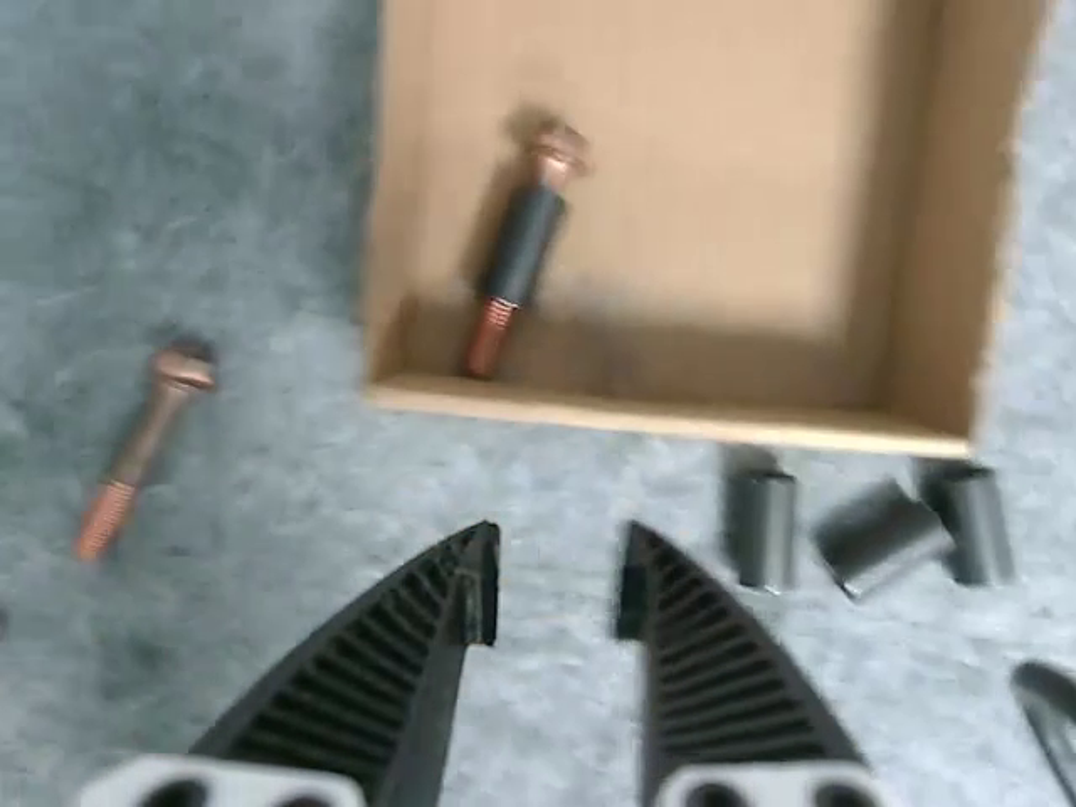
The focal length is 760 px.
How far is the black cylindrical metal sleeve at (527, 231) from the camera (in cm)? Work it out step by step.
Real size ≈ 3.3 cm
Edge pixels: (503, 299), (545, 185)
Size in the image = sqrt((545 - 503)^2 + (299 - 185)^2) = 121 px
Distance from the camera = focal length * real size / size in the image = 760 * 3.3 / 121 = 20.7 cm
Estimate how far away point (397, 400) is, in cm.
18.1
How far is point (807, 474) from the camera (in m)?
0.24
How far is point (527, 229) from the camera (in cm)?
21.2
